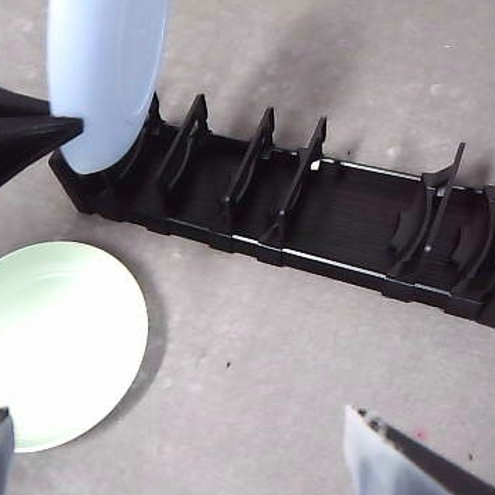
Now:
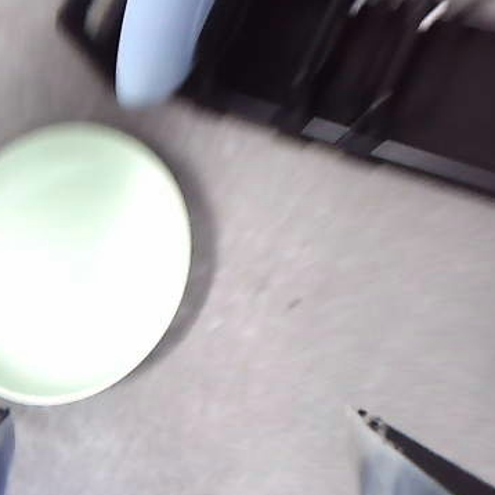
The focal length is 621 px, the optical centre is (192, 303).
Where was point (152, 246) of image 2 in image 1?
[116, 329]
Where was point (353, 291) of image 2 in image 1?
[271, 352]
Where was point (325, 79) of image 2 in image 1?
[241, 208]
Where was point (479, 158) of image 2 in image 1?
[349, 257]
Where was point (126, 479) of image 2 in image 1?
out of view
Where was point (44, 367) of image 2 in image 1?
[24, 429]
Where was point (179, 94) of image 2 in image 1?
[135, 220]
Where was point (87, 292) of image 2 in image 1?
[62, 366]
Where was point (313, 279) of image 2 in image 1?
[241, 346]
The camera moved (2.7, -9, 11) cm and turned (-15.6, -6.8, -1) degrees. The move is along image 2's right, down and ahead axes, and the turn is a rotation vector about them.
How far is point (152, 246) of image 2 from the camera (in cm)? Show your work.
Same point in image 1: (116, 329)
Lens distortion: small
Without the rotation = (116, 329) rotated by (15.6, 6.8, 1) degrees = (191, 157)
Parallax in y = 157 - 246 = -89 px
Pixels from centre = 157 - 303 = -146 px
Depth = (focal length · move down - pixels from centre · move ahead) / parallax = (621 · (-9) - (-146) · 11) / (-89) = (-5589 - (-1606)) / (-89) = -3983 / (-89) = 44.8 cm
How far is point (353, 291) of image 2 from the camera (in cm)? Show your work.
Same point in image 1: (271, 352)
Lens distortion: small
Without the rotation = (271, 352) rotated by (15.6, 6.8, 1) degrees = (350, 182)
Parallax in y = 182 - 291 = -109 px
Pixels from centre = 182 - 303 = -121 px
Depth = (focal length · move down - pixels from centre · move ahead) / parallax = (621 · (-9) - (-121) · 11) / (-109) = (-5589 - (-1331)) / (-109) = -4258 / (-109) = 39.1 cm
